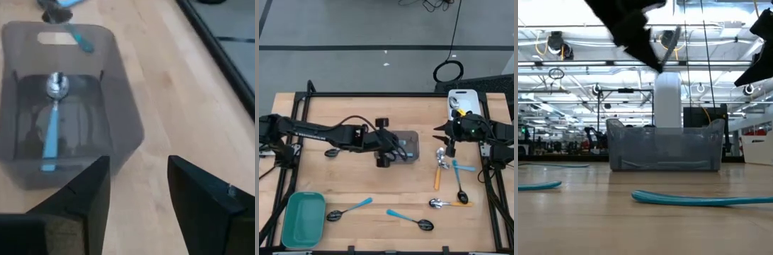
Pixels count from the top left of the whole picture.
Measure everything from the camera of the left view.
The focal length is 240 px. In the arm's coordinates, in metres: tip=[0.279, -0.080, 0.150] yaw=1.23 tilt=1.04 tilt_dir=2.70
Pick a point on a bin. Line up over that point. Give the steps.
Bin: pixel (66, 100)
Spot straight below the gripper: (98, 244)
Error right in the image ≈ -0.056 m
Error up in the image ≈ 0.183 m
Image right, in the arm's axes = (cos(yaw), sin(yaw)) = (cos(1.23), sin(1.23)) = (0.334, 0.942)
Image up, in the arm's axes = (-sin(yaw), cos(yaw)) = (-0.942, 0.334)
Move = error right × image right + error up × image up = -0.056 × (0.334, 0.942) + 0.183 × (-0.942, 0.334) = (-0.191, 0.008) m
Goal = tip + move = (0.279, -0.080) + (-0.191, 0.008) = (0.088, -0.072) m
Length of the move = √((-0.191)² + 0.008²) = 0.191 m
Lined up to begin with (within 0.02 m)? 0.191 ≥ 0.02, so no
